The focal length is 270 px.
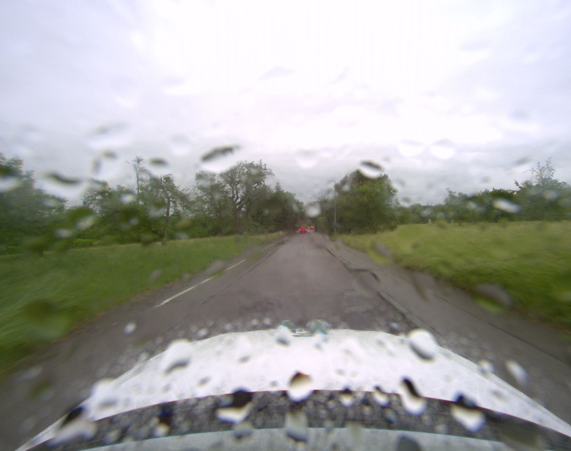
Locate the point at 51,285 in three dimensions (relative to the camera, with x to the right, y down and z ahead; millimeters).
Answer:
(-4992, 1266, 6024)

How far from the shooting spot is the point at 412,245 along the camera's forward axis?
9283 millimetres

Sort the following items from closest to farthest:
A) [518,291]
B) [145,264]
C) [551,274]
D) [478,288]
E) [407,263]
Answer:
[551,274]
[518,291]
[478,288]
[407,263]
[145,264]

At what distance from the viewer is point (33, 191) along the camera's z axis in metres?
9.75

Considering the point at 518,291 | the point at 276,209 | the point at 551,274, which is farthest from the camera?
the point at 276,209

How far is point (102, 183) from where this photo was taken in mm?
19530

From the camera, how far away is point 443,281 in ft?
21.1

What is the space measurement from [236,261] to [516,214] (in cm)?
7130

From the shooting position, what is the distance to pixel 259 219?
4868cm

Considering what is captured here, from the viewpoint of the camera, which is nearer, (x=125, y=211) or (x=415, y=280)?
(x=415, y=280)

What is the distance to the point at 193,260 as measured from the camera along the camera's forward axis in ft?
38.3

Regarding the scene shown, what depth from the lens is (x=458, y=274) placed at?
19.6ft

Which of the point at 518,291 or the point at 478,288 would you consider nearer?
the point at 518,291

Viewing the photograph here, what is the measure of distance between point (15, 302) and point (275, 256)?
36.9 feet

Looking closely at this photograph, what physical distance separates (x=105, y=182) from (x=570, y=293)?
77.5 feet

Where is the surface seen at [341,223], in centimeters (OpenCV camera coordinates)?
(771, -32, 3593)

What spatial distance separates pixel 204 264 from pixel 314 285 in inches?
252

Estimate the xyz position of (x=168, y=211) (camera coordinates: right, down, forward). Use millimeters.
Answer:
(-7564, -889, 17875)

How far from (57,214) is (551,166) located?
41837mm

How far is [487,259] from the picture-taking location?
490 cm

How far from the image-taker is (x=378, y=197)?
2463 cm

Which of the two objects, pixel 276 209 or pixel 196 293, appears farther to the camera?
pixel 276 209

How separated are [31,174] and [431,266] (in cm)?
1216
